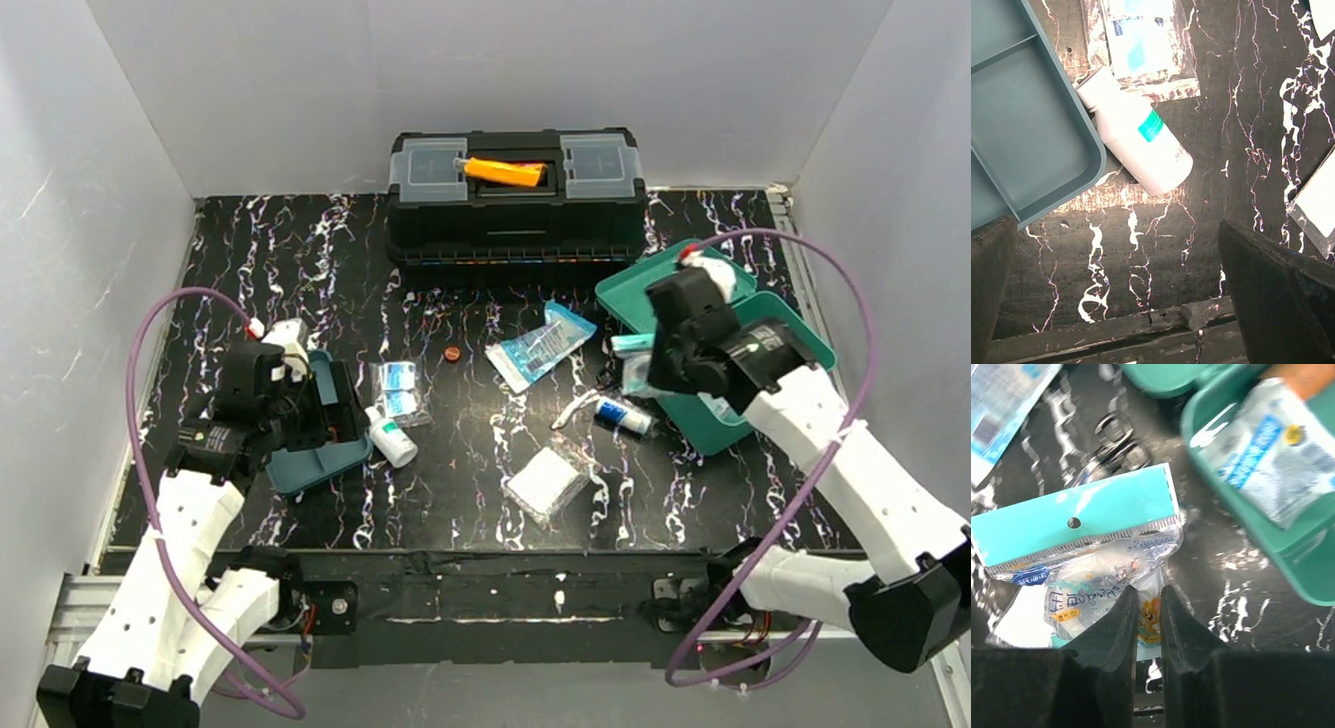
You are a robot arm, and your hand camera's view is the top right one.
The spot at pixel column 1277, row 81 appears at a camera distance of 33.1 centimetres.
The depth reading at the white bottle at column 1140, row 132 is 23.7 centimetres.
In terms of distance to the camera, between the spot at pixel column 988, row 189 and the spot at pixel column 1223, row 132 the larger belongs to the spot at pixel column 1223, row 132.
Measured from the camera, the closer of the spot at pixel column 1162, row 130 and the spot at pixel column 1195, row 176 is the spot at pixel column 1162, row 130.
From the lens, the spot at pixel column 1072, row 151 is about 26.1 centimetres away.
